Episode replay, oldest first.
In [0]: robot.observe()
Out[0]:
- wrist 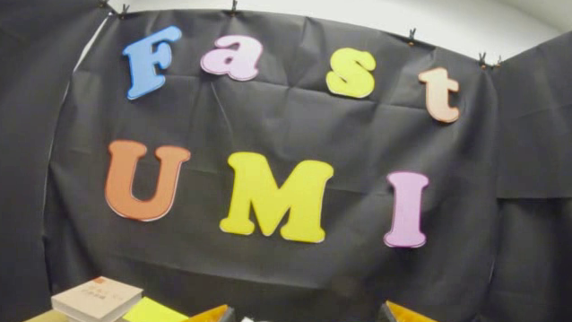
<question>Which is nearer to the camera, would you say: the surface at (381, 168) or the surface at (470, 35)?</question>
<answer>The surface at (381, 168)</answer>
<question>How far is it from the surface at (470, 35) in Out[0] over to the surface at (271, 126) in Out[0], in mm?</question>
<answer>Roughly 1111 millimeters</answer>
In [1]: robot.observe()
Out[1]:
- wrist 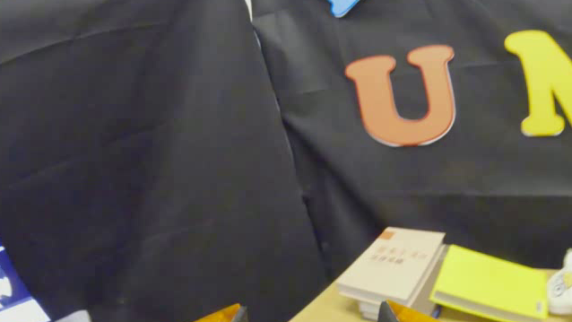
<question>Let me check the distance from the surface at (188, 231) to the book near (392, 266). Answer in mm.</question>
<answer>Roughly 528 millimeters</answer>
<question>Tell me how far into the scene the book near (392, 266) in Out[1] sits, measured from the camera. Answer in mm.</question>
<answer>Roughly 519 millimeters</answer>
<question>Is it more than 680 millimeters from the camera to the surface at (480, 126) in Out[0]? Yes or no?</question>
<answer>Yes</answer>
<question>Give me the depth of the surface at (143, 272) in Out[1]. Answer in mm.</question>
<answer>Roughly 643 millimeters</answer>
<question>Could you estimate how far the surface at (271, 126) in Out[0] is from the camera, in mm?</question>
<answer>Roughly 936 millimeters</answer>
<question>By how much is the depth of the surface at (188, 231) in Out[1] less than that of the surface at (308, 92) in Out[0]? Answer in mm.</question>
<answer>239 millimeters</answer>
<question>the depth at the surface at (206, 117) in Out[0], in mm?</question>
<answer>Roughly 949 millimeters</answer>
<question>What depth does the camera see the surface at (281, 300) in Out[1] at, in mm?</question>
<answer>Roughly 885 millimeters</answer>
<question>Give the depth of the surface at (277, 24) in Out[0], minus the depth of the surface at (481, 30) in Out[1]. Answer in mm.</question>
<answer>538 millimeters</answer>
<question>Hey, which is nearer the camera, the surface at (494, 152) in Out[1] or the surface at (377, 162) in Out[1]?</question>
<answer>The surface at (494, 152) in Out[1]</answer>
